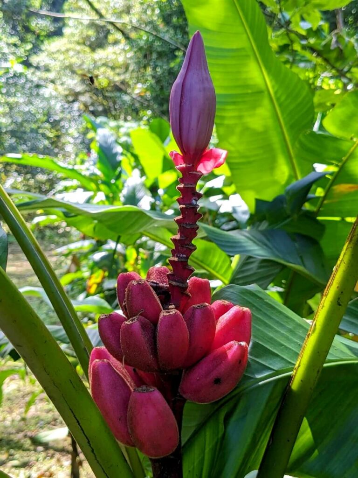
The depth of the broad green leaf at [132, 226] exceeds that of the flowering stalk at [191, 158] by 506 mm.
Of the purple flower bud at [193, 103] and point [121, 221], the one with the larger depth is point [121, 221].
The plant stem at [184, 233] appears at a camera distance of 501 mm.
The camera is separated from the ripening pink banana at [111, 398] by 503 mm.
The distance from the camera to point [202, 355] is 525 mm.
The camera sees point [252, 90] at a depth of 1159 mm.
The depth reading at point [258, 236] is 990 mm.
